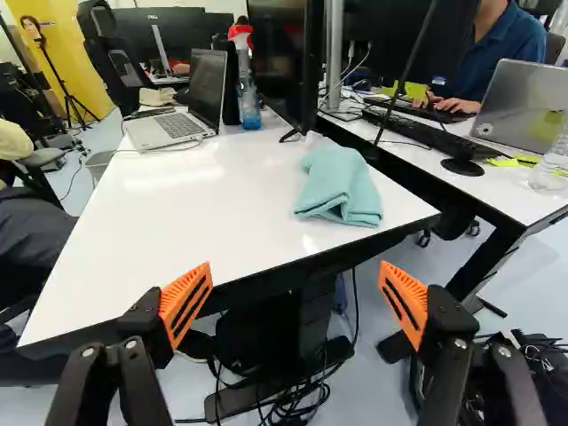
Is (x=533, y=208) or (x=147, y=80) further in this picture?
(x=147, y=80)

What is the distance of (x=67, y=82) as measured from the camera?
3097mm

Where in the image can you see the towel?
[336, 186]

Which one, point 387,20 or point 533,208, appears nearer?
point 533,208

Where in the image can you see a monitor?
(288,62)

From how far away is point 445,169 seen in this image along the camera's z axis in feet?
1.613

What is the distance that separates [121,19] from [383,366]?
307.7 centimetres

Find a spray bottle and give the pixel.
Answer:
[248,98]

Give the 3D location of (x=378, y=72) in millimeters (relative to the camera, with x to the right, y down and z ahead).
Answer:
(287, -499, 704)

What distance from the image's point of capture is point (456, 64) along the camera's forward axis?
0.518 m

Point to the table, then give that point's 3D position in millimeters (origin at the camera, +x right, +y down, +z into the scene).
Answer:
(212, 213), at (-140, -14, 372)

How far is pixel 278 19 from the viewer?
541mm

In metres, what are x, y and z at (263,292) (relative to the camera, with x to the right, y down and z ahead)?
(-0.042, 0.100, 0.300)

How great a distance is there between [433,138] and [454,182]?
19.1 cm

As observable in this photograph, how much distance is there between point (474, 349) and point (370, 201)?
297mm

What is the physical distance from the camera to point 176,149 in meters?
0.583

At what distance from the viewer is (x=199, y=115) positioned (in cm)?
76.5

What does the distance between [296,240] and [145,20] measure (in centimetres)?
273.3

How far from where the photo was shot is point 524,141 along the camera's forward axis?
22.15 inches

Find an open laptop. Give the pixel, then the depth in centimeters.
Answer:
[177, 124], 71.5 centimeters

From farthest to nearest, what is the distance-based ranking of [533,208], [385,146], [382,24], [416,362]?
1. [416,362]
2. [382,24]
3. [385,146]
4. [533,208]

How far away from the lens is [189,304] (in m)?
0.146
